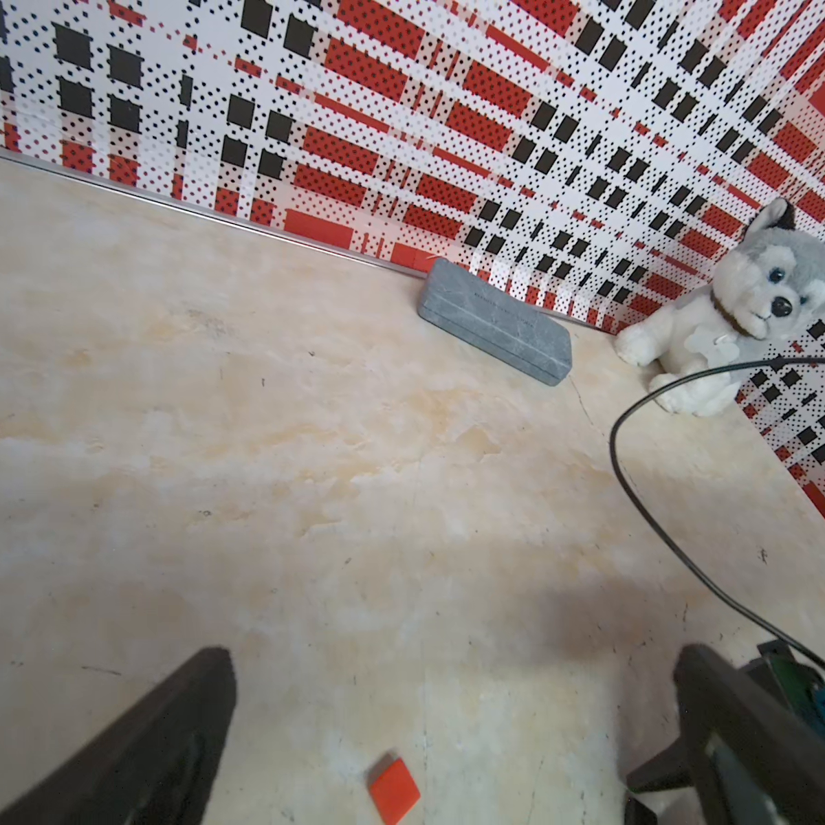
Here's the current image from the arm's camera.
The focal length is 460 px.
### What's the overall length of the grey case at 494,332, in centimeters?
16.2 cm

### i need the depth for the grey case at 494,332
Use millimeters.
440 mm

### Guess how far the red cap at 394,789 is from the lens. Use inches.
8.0 in

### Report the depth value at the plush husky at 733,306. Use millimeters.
504 mm

